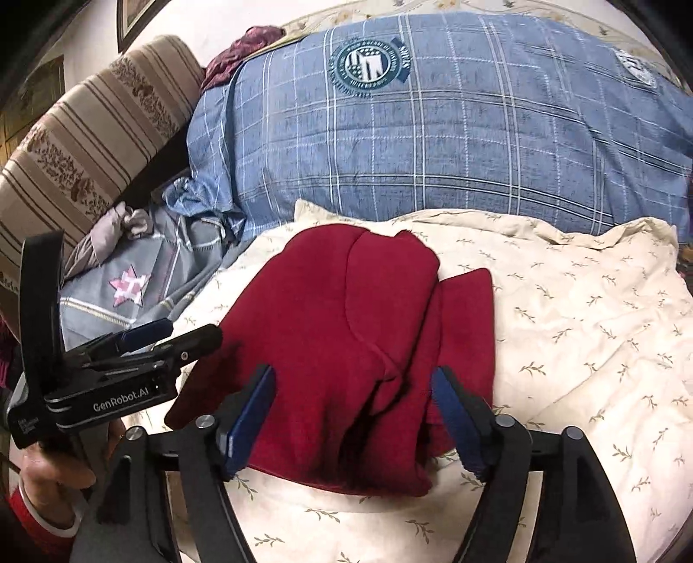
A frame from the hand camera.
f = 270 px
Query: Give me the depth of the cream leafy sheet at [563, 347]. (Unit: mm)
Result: 178 mm
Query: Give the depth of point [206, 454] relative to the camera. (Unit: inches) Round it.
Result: 2 in
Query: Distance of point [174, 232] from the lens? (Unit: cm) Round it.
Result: 47 cm
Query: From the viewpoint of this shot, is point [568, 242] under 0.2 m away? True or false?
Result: false
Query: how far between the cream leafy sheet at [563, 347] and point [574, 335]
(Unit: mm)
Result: 19 mm
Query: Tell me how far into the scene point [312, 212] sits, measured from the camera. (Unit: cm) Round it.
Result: 46 cm
